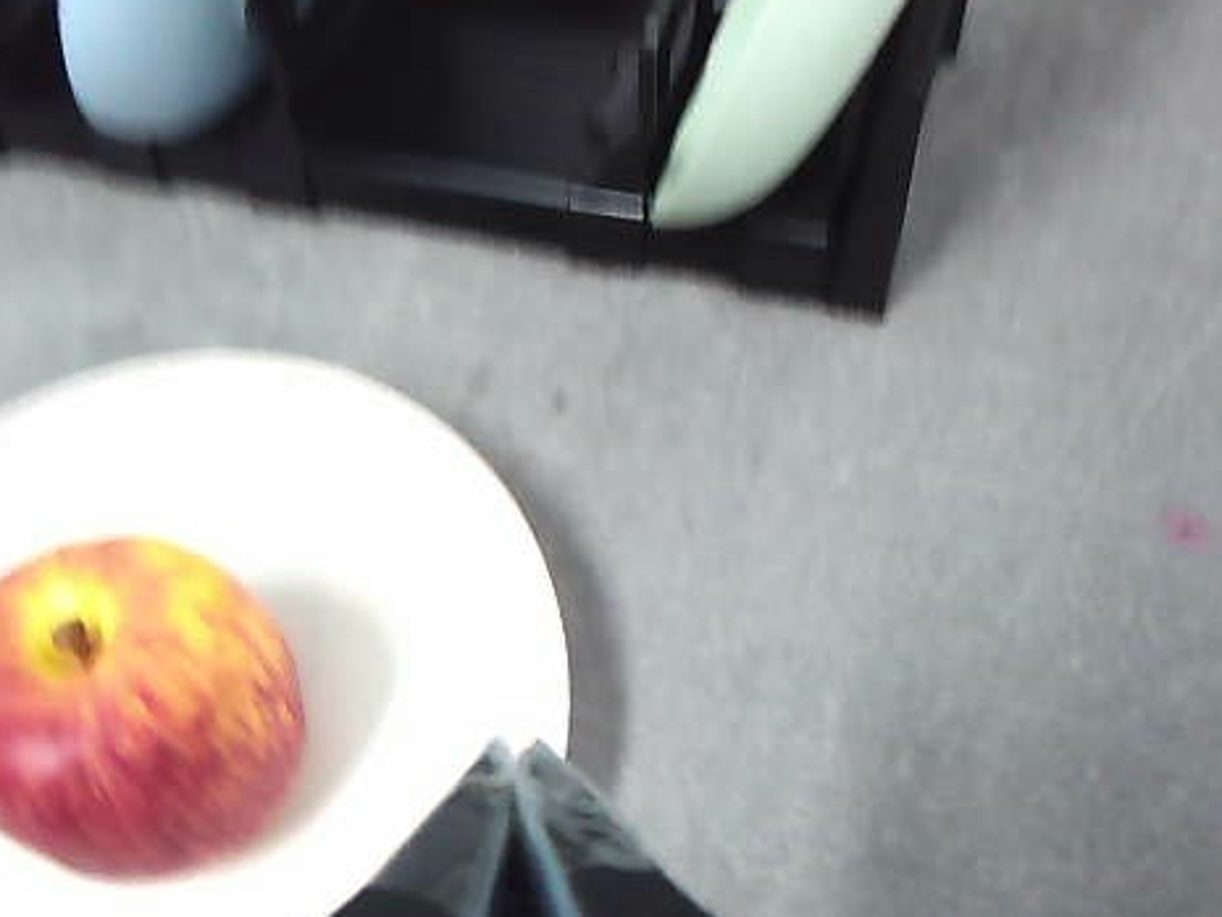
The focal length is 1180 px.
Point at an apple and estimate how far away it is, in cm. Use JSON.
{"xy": [116, 723], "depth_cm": 22.9}
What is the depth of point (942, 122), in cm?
36.2
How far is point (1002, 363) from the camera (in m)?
0.32
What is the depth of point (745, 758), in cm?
27.5
